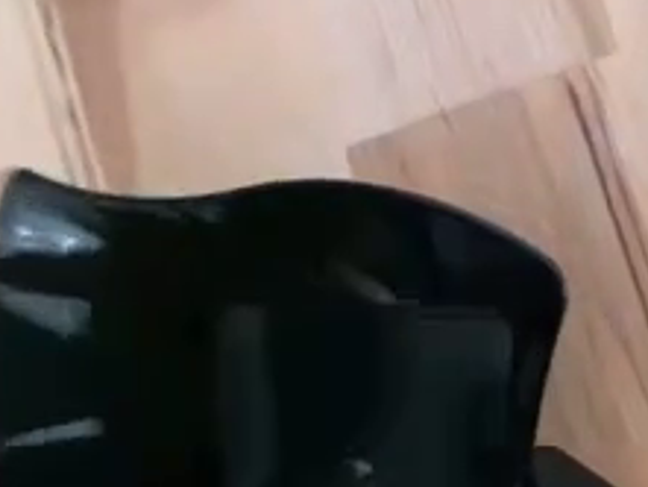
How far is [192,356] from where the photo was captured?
144 millimetres

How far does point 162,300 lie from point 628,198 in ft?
0.232

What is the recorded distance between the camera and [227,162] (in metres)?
0.162

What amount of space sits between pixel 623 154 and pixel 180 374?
0.073 m

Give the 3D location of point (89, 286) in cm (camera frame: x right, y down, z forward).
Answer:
(-3.6, 0.7, 15.3)

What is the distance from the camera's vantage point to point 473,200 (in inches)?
5.72

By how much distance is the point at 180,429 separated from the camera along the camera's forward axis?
14.4 centimetres

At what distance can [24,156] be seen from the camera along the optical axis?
7.04 inches

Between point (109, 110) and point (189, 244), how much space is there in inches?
1.49

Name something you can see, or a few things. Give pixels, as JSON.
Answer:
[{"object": "wavy-edged plate", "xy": [241, 403]}]

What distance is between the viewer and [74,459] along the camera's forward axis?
151mm

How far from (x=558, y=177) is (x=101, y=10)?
0.279ft

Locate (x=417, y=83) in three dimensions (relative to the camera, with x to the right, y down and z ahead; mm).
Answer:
(15, -24, 149)

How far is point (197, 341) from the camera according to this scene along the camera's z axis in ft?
0.473

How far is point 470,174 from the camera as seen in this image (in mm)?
145
